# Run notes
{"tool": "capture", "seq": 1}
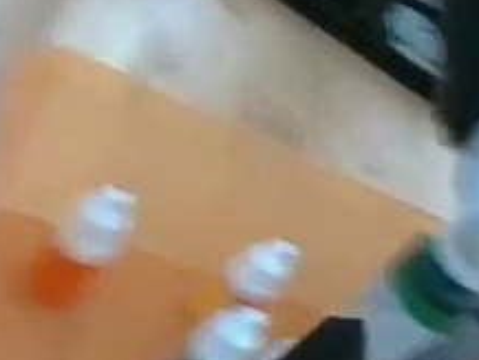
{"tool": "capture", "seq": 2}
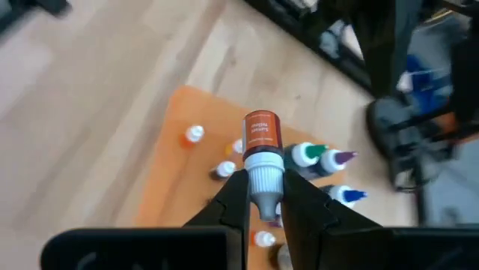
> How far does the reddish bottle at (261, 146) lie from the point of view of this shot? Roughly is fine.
approx. 9 cm
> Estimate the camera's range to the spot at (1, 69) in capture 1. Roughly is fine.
approx. 31 cm
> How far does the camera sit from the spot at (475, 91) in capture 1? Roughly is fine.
approx. 10 cm
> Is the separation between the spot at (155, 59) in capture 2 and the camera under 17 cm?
no
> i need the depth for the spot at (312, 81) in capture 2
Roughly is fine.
approx. 47 cm
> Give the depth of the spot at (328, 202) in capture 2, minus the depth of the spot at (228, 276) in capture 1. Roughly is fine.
-23 cm
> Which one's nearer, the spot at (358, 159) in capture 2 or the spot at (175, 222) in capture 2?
the spot at (175, 222) in capture 2
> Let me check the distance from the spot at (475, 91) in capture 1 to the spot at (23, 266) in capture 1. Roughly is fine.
approx. 19 cm
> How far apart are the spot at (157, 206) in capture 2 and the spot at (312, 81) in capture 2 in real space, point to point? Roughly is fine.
approx. 36 cm
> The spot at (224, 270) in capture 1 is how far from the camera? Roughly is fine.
approx. 31 cm
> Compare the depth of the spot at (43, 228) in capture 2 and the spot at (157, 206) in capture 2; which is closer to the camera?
the spot at (43, 228) in capture 2
